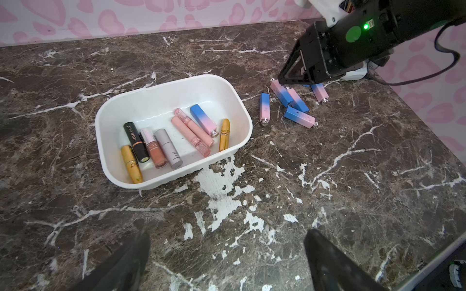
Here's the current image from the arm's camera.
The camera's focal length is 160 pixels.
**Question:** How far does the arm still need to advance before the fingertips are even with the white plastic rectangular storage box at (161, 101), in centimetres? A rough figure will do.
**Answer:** To be level with the white plastic rectangular storage box at (161, 101), the gripper must still advance 27 centimetres.

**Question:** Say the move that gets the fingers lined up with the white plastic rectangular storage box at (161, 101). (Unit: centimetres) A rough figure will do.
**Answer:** To center the white plastic rectangular storage box at (161, 101) on the tool axis, the gripper moves 13 centimetres to the left and 1 centimetre up.

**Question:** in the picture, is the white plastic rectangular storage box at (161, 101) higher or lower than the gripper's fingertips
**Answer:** The white plastic rectangular storage box at (161, 101) is higher in the picture.

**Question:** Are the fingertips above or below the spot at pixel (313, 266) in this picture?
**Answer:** The fingertips appear above the spot at pixel (313, 266) in the picture.

